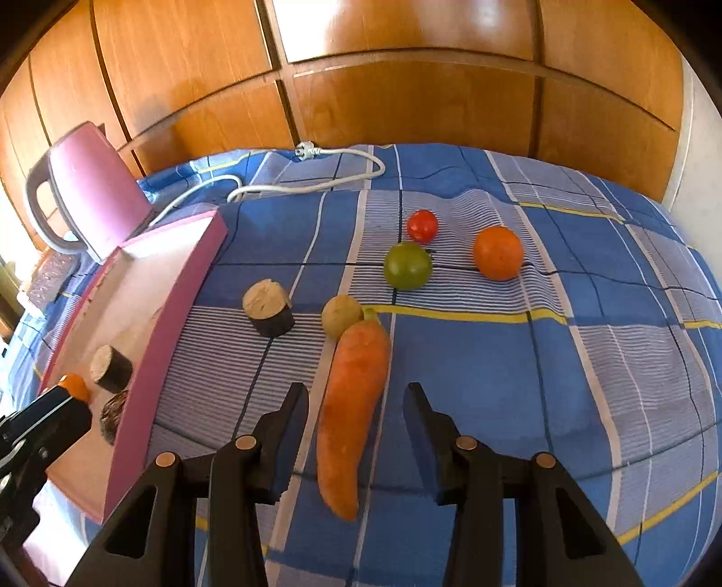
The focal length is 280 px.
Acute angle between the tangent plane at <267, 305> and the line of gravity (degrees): 78
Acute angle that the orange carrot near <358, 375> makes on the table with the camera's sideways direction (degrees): 78
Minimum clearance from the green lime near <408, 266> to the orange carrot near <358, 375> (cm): 3.0
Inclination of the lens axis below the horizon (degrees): 46
